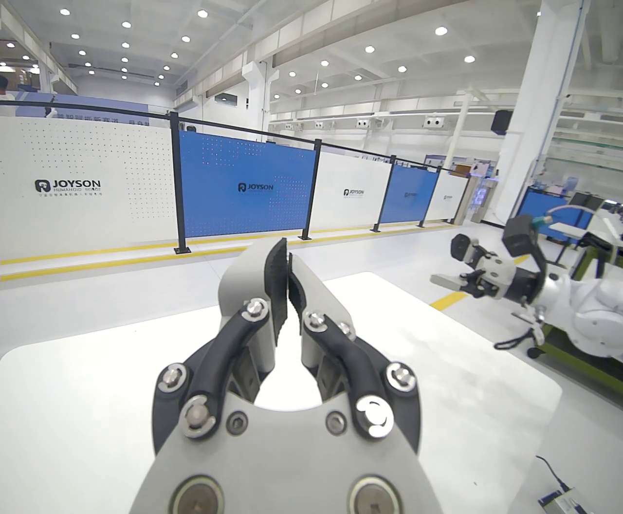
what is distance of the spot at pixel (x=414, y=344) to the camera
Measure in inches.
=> 21.6 inches
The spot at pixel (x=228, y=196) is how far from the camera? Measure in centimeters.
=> 220.4 centimeters
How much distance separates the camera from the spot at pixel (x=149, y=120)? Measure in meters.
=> 1.772 meters
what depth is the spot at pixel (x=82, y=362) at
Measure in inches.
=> 15.4 inches
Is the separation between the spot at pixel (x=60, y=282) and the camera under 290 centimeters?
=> yes
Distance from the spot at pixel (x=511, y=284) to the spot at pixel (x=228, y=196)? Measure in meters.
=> 2.184 meters
